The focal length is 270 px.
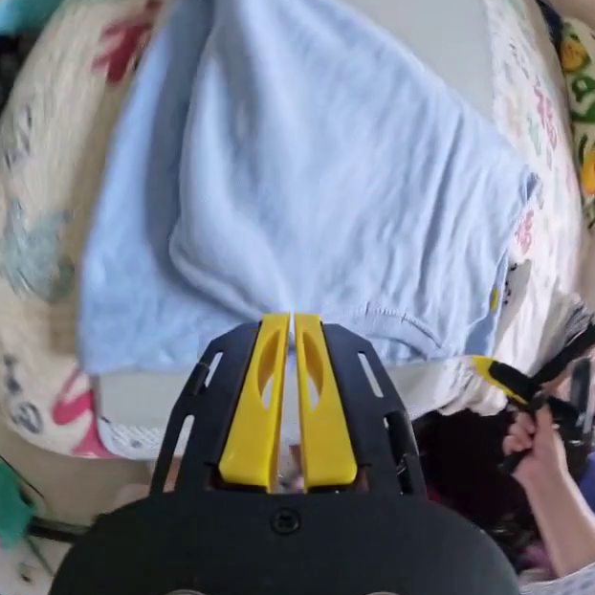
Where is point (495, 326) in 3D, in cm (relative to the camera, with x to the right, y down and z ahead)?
(36.1, 4.9, 40.9)

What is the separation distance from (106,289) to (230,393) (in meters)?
0.14

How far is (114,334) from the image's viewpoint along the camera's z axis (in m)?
0.17

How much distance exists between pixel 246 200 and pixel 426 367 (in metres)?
0.32

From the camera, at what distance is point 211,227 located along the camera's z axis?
169 mm

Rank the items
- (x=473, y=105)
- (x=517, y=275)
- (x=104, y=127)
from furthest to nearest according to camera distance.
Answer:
(x=517, y=275) → (x=473, y=105) → (x=104, y=127)

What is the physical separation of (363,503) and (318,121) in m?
0.24

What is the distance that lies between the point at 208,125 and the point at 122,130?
2.45 inches

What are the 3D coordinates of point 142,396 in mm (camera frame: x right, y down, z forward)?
(-135, 85, 199)

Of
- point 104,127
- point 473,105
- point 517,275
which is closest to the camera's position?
point 104,127

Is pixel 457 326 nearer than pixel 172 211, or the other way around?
pixel 172 211

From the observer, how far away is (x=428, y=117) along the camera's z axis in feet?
0.80

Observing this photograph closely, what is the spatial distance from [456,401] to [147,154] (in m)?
0.57

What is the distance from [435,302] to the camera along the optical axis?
314 millimetres

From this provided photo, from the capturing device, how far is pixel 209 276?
184mm

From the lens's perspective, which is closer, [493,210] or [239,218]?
[239,218]

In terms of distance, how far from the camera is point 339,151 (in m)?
0.21

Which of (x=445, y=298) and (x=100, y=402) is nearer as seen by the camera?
(x=100, y=402)

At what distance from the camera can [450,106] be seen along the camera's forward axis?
0.843 feet

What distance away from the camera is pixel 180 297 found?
18.8cm

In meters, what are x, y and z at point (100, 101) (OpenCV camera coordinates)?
(-0.153, -0.157, 0.143)

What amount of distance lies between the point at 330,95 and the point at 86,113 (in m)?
0.20

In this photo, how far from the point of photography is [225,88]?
15.5 centimetres
